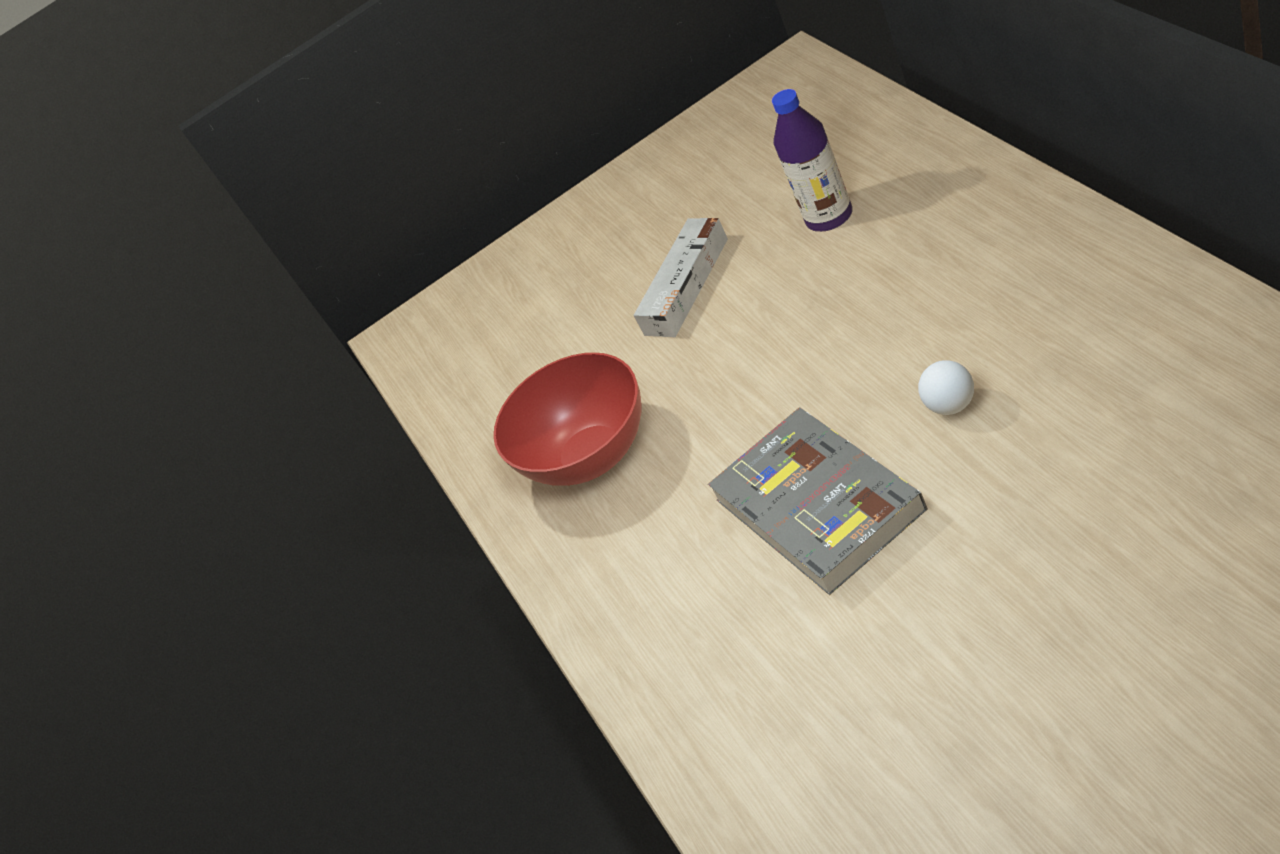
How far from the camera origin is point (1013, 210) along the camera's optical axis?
5.377 feet

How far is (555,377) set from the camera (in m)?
1.668

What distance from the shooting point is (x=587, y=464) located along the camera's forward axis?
5.038 ft

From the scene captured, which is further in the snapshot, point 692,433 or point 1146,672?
point 692,433

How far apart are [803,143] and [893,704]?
27.64 inches

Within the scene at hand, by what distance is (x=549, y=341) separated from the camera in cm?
181.0

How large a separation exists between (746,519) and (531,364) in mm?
451

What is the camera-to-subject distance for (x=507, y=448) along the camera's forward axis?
5.319 ft

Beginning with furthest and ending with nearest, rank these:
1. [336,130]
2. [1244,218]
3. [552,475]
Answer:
1. [336,130]
2. [1244,218]
3. [552,475]

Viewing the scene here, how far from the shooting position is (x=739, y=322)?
5.555 feet

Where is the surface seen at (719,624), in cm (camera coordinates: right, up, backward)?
(8.0, -19.8, -140.3)

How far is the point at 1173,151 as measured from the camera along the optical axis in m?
1.692

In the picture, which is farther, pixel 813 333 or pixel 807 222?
pixel 807 222

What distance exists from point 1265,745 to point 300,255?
1390 mm

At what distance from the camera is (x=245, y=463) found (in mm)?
2924

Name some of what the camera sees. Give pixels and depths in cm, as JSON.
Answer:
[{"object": "ball", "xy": [946, 387], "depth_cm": 143.0}, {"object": "bottle", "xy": [809, 165], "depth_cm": 167.3}]

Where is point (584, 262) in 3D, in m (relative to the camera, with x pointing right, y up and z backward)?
(-0.075, 0.222, -1.895)

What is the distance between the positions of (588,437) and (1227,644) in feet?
2.457
